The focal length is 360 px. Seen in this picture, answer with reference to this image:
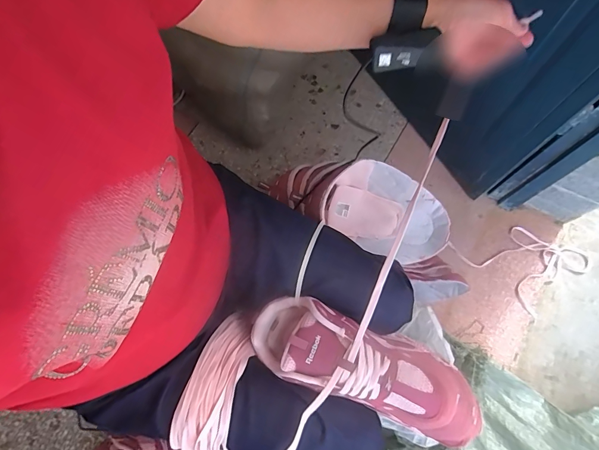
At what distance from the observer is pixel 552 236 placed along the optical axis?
3.204 feet

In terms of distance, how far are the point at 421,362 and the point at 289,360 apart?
6.59 inches

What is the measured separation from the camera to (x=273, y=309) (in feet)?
1.567

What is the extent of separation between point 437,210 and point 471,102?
268 mm

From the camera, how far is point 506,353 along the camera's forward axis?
0.877 metres

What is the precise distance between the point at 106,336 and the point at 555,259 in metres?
1.097

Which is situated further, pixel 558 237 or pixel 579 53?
pixel 558 237

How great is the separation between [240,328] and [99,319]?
28.0 centimetres

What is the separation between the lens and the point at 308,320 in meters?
0.437

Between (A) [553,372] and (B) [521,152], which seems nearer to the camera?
(B) [521,152]

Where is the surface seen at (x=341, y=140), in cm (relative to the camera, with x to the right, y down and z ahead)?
(12.2, -24.6, 104.9)

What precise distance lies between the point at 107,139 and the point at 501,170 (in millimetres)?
842

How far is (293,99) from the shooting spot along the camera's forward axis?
1095mm

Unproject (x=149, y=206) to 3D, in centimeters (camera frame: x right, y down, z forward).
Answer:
(-9.6, -1.2, 22.9)

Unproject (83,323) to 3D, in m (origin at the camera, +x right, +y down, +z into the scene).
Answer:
(-0.129, 0.058, 0.213)

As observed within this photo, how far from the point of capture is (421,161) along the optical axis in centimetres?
101.0

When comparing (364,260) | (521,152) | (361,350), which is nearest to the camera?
(361,350)

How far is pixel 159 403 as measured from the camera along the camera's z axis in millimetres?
418

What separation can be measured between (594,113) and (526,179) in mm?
231

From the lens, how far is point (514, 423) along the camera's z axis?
795mm

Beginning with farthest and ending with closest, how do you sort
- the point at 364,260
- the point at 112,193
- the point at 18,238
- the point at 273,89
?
the point at 273,89
the point at 364,260
the point at 112,193
the point at 18,238

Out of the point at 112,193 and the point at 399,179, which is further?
the point at 399,179

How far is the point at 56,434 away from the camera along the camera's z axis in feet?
2.690
